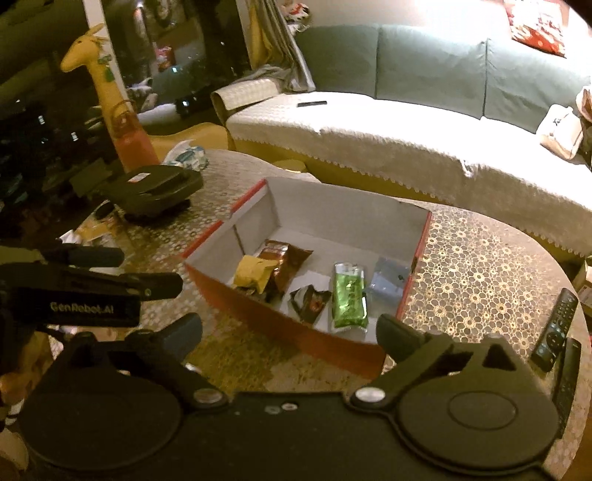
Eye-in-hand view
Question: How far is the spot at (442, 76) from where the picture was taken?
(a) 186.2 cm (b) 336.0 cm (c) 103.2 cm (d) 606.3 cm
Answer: (c) 103.2 cm

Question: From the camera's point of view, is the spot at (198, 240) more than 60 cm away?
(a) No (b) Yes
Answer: (a) No

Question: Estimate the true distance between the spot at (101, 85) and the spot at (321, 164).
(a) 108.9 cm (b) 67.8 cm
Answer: (a) 108.9 cm

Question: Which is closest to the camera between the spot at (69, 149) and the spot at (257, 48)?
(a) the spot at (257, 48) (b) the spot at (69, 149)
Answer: (a) the spot at (257, 48)

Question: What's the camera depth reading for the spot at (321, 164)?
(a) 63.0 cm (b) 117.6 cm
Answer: (b) 117.6 cm

